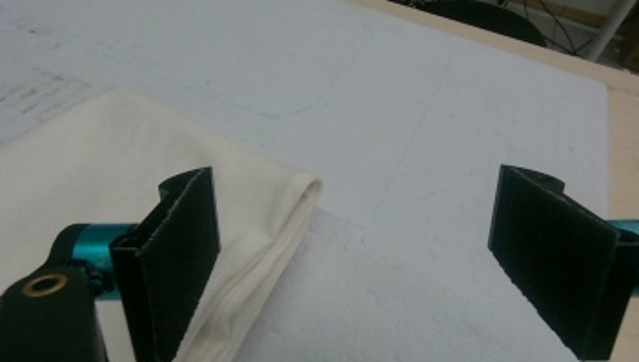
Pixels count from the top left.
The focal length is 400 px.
<question>Give me the depth of pixel (226, 288). Answer in cm. No need to be exact. Number only.</question>
<answer>18</answer>
<question>Tell me the distance from the viewpoint to pixel (197, 139). Answer in cm. No need to be exact. Number only.</question>
<answer>23</answer>
<question>Pixel (93, 28) is further than pixel (499, 277) by how much in cm? No need to be exact. Number only.</question>
<answer>13</answer>
<question>Please tell me the depth of pixel (133, 288) as seen from the camera. Answer in cm. No need to be exact. Number only.</question>
<answer>7</answer>
<question>How far away does the folded cloth located at (66, 202) sit from the point where this was shot in cm? No need to be exact. Number only.</question>
<answer>20</answer>
<question>Tell me the distance between the folded cloth located at (66, 202) and pixel (117, 19). Answer in cm. No need to be exact. Number only.</question>
<answer>21</answer>
<question>Pick the farther one: pixel (117, 19) or pixel (594, 142).</question>
<answer>pixel (117, 19)</answer>
